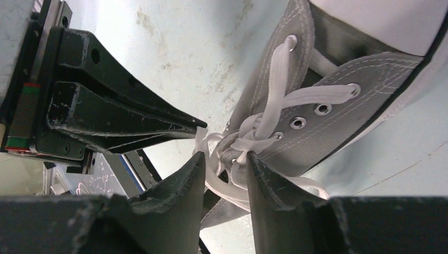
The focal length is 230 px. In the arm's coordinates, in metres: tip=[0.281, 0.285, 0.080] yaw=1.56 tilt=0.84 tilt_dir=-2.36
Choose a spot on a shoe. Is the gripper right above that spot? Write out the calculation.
Shoe: at (353, 55)
Spot straight below the gripper: (228, 152)
Gap right in the picture ≈ 0.061 m
Gap up in the picture ≈ 0.062 m
Picture right, in the arm's axes = (cos(yaw), sin(yaw)) = (cos(1.56), sin(1.56)) = (0.011, 1.000)
Picture up, in the arm's axes = (-sin(yaw), cos(yaw)) = (-1.000, 0.011)
Move = gap right × picture right + gap up × picture up = 0.061 × (0.011, 1.000) + 0.062 × (-1.000, 0.011) = (-0.061, 0.062) m
Target = tip + move = (0.281, 0.285) + (-0.061, 0.062) = (0.220, 0.347) m
Length of the move = √((-0.061)² + 0.062²) = 0.087 m
Lined up (within 0.02 m)? 0.087 ≥ 0.02, so no
